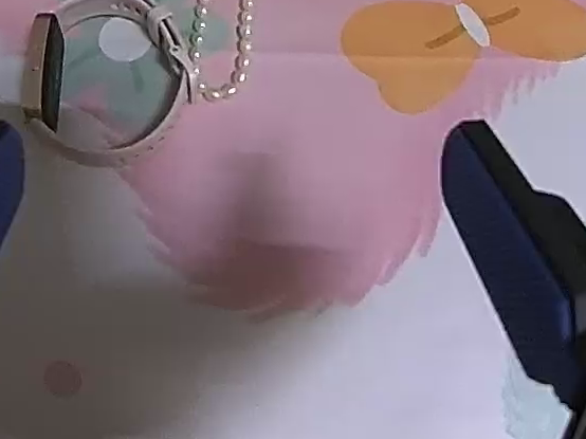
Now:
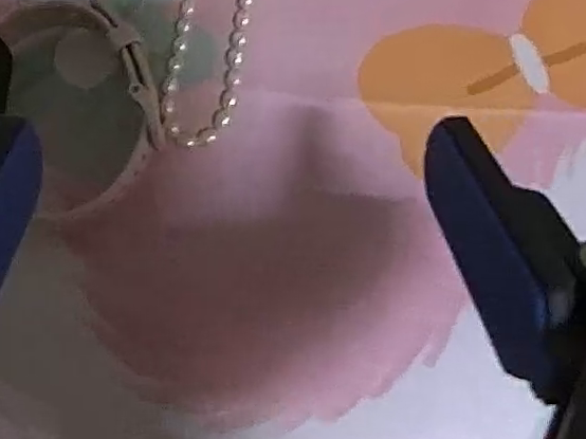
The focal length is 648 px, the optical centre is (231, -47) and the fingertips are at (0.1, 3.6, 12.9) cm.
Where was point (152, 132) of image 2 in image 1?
[188, 87]
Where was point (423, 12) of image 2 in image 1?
out of view
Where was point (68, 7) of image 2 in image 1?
out of view
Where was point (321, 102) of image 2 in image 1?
[313, 58]
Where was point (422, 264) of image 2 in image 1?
[406, 176]
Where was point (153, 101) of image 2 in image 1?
[188, 62]
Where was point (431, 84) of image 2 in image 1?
[398, 43]
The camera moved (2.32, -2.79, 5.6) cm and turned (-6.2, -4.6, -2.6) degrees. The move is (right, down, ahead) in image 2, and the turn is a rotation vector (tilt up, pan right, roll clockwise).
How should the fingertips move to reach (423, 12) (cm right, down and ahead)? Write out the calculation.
Match in image 1: out of view, so can't triangulate
Estimated depth: about 20.0 cm
Right of the camera: about 6.1 cm
Down from the camera: about 1.9 cm
Offset = (right, down, depth) - fingertips = (6.1, 1.9, 20.0) - (0.1, 3.6, 12.9) = (6.0, -1.7, 7.1) cm
Would the fingertips close on that exact spot? no
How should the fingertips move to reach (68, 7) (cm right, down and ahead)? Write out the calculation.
Match in image 1: out of view, so can't triangulate
Estimated depth: about 20.1 cm
Right of the camera = (x - centre x) * depth / focal length = (68 - 231) * 20.1 / 648 = -5.1 cm
Down from the camera = (y - centre y) * depth / focal length = (7 - (-47)) * 20.1 / 648 = 1.7 cm
Offset = (right, down, depth) - fingertips = (-5.1, 1.7, 20.1) - (0.1, 3.6, 12.9) = (-5.2, -1.9, 7.2) cm
Would the fingertips close on that exact spot? no
